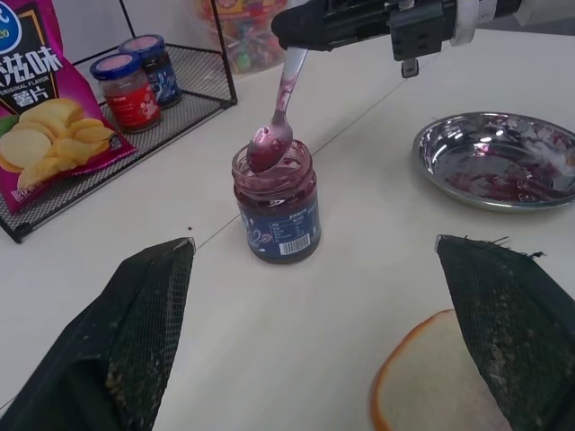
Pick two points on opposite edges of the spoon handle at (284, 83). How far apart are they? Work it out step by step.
Physical size ≈ 4.0 cm
Endpoints: (276, 108), (298, 47)
Size in the image = √((298 − 276)² + (108 − 47)²) = 65 px
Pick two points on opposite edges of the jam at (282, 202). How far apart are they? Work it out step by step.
Physical size ≈ 5.2 cm
Endpoints: (239, 207), (316, 199)
Size in the image = √((316 − 239)² + (207 − 199)²) = 77 px
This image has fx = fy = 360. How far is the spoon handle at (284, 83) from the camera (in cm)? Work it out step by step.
Depth = focal length × physical size ÷ size in the image = 360 × 4.0 ÷ 65 = 22.2 cm
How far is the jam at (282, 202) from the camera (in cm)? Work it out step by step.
Depth = focal length × physical size ÷ size in the image = 360 × 5.2 ÷ 77 = 24.3 cm
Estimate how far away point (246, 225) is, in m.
0.254
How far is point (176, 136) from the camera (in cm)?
43.5
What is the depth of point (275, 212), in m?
0.230
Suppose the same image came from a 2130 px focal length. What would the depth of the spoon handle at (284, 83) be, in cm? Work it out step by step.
Depth = focal length × physical size ÷ size in the image = 2130 × 4.0 ÷ 65 = 131.1 cm
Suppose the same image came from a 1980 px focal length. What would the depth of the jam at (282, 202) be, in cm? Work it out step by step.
Depth = focal length × physical size ÷ size in the image = 1980 × 5.2 ÷ 77 = 133.7 cm
